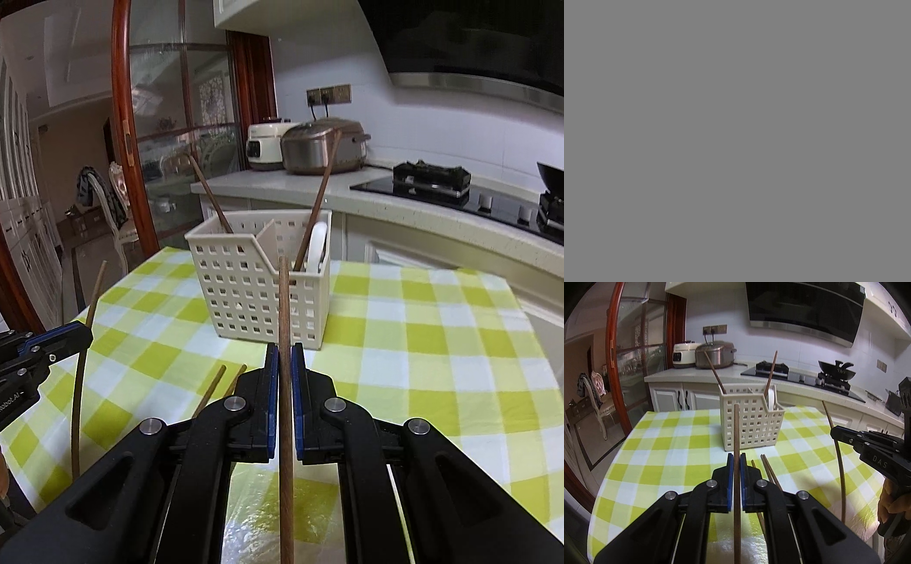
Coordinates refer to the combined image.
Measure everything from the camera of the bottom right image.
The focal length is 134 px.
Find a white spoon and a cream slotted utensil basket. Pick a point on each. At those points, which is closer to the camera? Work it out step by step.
White spoon: at (771, 400), depth ~ 33.4 cm
Cream slotted utensil basket: at (750, 421), depth ~ 29.3 cm
Comparison: 29.3 < 33.4
Closer: cream slotted utensil basket
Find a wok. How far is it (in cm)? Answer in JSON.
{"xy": [837, 370], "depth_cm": 60.3}
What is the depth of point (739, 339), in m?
1.041
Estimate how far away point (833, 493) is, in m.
0.211
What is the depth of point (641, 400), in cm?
100.8
